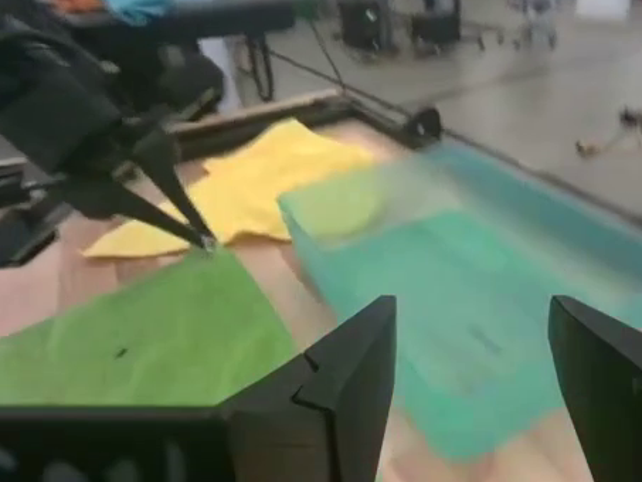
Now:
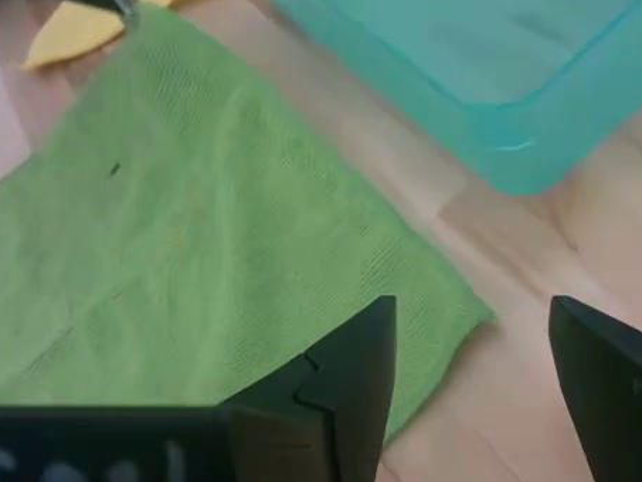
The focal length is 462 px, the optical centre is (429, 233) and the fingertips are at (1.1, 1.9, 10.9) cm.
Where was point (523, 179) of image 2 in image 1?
[457, 445]
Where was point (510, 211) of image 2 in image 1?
[443, 471]
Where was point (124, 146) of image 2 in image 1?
[138, 336]
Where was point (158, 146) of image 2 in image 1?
[171, 345]
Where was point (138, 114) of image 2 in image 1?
[167, 315]
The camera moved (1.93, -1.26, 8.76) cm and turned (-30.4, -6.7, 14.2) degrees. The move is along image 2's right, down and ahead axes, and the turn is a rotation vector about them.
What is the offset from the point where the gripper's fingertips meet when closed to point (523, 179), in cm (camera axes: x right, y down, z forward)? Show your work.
Same point in image 1: (457, 445)
Lens distortion: small
With the camera's turn undone = (457, 445) rotated by (30.4, 6.7, -14.2) degrees = (526, 171)
Shift in y = 171 - 179 = -8 px, too small to triangulate
Depth by eye ≈ 17.6 cm
Right of the camera = (x - centre x) * depth / focal length = (523 - 429) * 17.6 / 462 = 3.6 cm
Down from the camera = (y - centre y) * depth / focal length = (179 - 233) * 17.6 / 462 = -2.1 cm
Offset = (right, down, depth) - fingertips = (3.6, -2.1, 17.6) - (1.1, 1.9, 10.9) = (2.5, -4.0, 6.7) cm
Would the fingertips close on that exact spot? no
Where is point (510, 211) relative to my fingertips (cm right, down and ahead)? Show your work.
Same point in image 1: (443, 471)
Lens distortion: small, but the point shifts too little to triangulate reliably
Depth by eye ≈ 18.5 cm
Right of the camera = (x - centre x) * depth / focal length = (510 - 429) * 18.5 / 462 = 3.2 cm
Down from the camera = (y - centre y) * depth / focal length = (211 - 233) * 18.5 / 462 = -0.9 cm
Offset = (right, down, depth) - fingertips = (3.2, -0.9, 18.5) - (1.1, 1.9, 10.9) = (2.1, -2.8, 7.6) cm
Would the fingertips close on that exact spot? no
